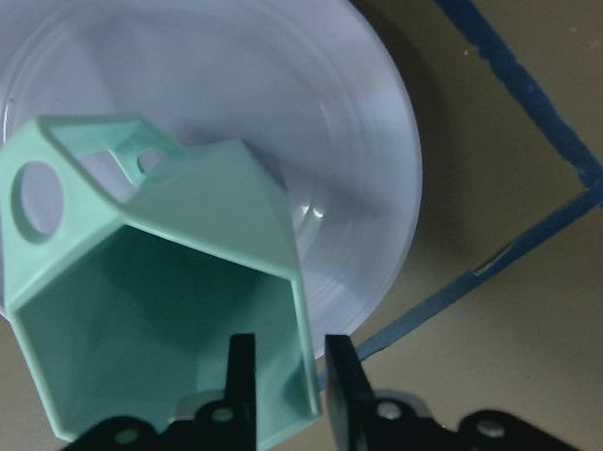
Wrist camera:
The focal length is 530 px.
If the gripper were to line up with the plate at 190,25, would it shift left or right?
Left
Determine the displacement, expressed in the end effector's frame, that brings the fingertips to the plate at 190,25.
0.036 meters to the left, 0.111 meters up and 0.063 meters forward
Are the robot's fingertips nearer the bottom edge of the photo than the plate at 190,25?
Yep
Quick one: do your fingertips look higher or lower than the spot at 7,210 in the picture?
Lower
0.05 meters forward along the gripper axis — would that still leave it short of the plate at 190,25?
Yep
